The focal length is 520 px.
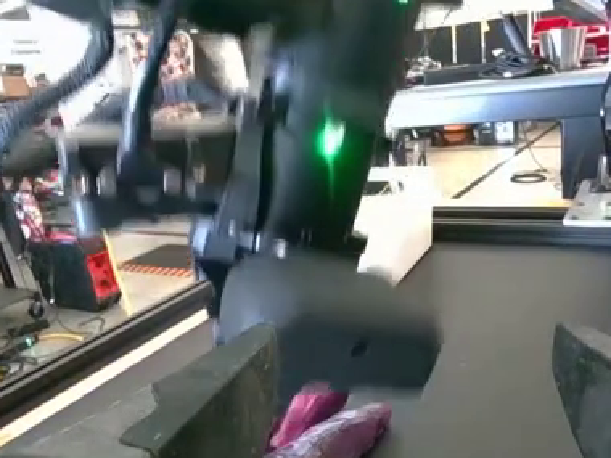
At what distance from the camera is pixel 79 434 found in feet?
0.211

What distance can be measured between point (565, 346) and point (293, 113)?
0.425ft

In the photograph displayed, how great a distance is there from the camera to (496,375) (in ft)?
0.979

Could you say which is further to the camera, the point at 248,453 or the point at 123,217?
the point at 123,217

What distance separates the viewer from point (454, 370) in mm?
311

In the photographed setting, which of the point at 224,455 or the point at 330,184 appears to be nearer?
the point at 224,455

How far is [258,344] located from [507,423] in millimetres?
213

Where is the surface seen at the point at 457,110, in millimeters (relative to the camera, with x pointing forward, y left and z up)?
(846, -253, 197)

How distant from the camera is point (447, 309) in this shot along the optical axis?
394 millimetres

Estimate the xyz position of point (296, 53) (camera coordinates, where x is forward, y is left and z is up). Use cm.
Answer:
(19.0, 0.2, 6.2)

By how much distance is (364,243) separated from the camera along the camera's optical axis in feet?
0.729

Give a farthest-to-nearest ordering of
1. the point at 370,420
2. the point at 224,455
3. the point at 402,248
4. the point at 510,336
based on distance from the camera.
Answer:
the point at 402,248
the point at 510,336
the point at 370,420
the point at 224,455

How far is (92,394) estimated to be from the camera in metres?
0.365

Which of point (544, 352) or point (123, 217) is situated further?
point (544, 352)

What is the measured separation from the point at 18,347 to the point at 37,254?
54.1 centimetres

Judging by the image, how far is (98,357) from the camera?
1.339 ft

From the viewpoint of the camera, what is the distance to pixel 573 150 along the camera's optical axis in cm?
80.5

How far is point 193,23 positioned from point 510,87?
731 millimetres

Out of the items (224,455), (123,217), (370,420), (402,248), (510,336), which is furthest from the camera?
(402,248)

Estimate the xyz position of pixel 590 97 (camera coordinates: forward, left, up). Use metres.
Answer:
(0.725, -0.419, 0.195)

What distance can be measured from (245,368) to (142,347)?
1.198 feet

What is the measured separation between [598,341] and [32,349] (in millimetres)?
2819

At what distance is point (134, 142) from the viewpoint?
0.178 metres
